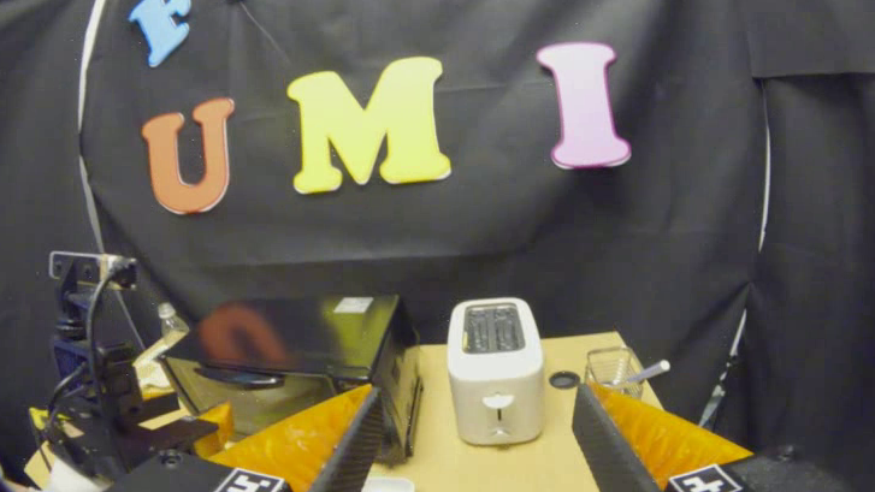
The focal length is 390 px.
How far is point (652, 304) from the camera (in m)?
0.792
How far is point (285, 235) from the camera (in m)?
0.797
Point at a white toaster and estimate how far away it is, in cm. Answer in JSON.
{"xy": [492, 333], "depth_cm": 49.6}
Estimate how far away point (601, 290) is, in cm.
79.2
